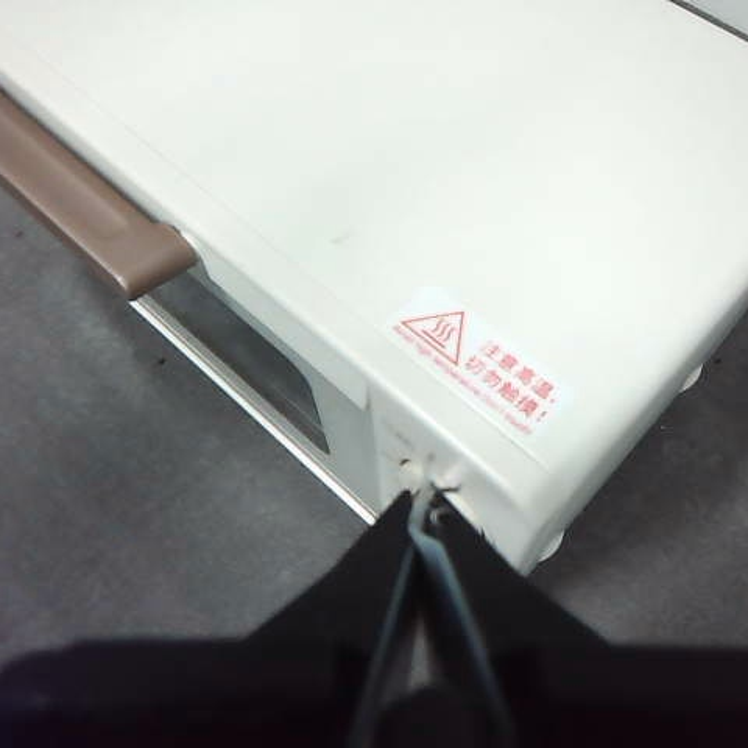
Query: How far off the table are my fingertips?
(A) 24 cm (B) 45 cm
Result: (A) 24 cm
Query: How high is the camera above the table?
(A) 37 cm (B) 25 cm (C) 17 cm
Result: (A) 37 cm
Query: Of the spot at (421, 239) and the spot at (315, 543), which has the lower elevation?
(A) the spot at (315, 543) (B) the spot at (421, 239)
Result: (A) the spot at (315, 543)
